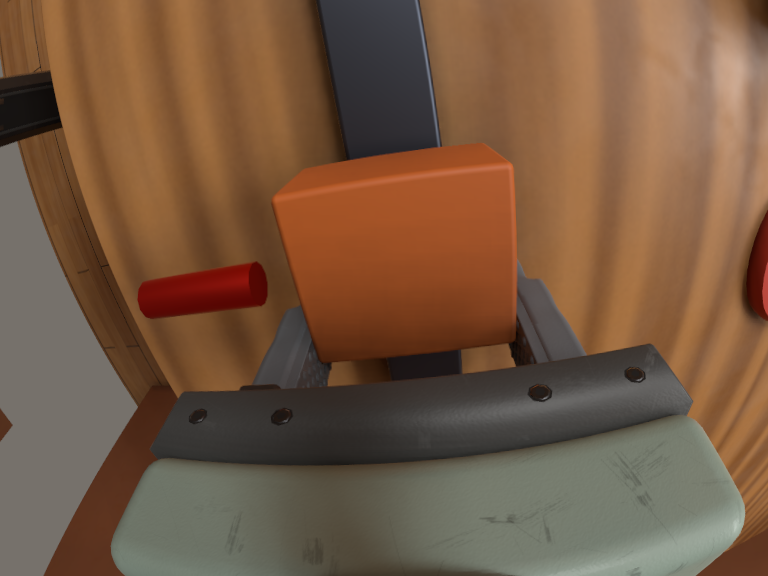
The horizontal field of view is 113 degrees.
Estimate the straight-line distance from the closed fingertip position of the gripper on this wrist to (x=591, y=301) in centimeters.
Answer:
9.7

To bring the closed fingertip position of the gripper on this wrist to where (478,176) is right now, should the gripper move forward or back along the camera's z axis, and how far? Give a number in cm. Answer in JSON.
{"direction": "back", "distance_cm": 7.5}

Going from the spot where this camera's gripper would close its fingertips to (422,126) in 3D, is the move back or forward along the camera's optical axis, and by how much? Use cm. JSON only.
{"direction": "back", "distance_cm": 3.7}

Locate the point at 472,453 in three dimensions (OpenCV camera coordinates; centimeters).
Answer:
(1.5, 2.8, 6.0)

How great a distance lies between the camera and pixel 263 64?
0.442 ft

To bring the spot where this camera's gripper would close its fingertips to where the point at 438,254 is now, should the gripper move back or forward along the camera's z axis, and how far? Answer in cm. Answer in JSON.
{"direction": "back", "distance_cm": 6.4}

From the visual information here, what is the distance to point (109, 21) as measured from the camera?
0.392ft

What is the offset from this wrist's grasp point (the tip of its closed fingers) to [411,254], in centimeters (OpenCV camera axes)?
(-0.5, -0.5, -6.4)

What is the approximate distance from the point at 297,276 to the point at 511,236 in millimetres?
58

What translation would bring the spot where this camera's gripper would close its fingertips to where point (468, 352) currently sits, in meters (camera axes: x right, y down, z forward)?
(0.032, 0.038, 0.036)

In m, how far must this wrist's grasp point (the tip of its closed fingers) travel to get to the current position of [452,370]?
0.050

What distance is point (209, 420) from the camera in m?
0.074

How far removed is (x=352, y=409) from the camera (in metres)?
0.072

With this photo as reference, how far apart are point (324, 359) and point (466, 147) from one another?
0.079 meters

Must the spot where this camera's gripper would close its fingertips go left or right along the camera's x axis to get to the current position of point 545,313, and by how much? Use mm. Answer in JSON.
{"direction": "right", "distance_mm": 36}

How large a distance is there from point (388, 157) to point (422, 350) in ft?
0.195

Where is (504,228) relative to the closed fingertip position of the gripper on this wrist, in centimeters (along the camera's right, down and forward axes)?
(1.8, -1.2, -6.8)

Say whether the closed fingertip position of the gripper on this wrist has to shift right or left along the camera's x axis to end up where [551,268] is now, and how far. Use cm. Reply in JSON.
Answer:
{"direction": "right", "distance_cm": 6.7}

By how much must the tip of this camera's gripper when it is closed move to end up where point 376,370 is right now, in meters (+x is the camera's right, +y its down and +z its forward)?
(-0.017, 0.049, 0.045)

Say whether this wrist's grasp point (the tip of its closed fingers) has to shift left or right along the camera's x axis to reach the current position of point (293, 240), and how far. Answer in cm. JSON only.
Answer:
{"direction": "left", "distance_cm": 3.6}
